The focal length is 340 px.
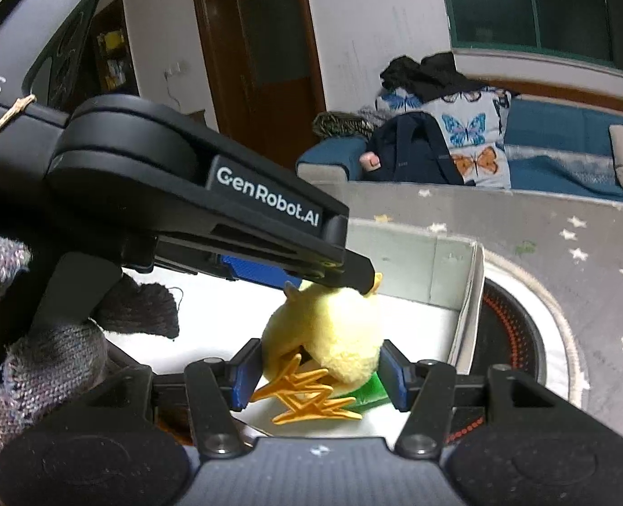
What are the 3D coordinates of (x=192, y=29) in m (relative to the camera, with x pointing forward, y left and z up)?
(1.980, 0.887, 1.667)

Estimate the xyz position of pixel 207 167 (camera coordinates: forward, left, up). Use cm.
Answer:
(7.7, 2.5, 2.1)

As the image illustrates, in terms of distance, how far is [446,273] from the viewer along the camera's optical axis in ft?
0.823

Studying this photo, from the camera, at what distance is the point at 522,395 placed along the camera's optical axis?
7.0 cm

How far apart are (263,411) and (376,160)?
3.708ft

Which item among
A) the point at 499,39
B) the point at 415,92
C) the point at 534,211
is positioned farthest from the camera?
the point at 499,39

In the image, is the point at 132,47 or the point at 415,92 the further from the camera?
the point at 132,47

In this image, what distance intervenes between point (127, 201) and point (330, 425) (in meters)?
0.181

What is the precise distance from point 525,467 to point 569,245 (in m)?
0.387

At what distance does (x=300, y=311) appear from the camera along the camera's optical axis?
13.5cm

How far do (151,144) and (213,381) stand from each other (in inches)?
2.42

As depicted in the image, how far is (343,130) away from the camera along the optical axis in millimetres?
1466

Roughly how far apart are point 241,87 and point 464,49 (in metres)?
1.655

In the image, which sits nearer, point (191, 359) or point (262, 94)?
point (191, 359)

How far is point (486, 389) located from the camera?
78mm

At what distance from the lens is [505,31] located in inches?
67.28

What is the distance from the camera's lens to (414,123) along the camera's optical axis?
3.822ft

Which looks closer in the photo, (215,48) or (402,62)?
(402,62)

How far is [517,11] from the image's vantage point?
62.22 inches

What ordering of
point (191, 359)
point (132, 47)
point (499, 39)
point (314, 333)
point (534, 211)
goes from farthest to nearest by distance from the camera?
point (132, 47) > point (499, 39) > point (534, 211) > point (191, 359) > point (314, 333)

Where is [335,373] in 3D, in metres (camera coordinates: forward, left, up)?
(0.126, -0.009, -0.047)

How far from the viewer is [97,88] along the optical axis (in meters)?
2.978

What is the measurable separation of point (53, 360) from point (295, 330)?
9.2 centimetres
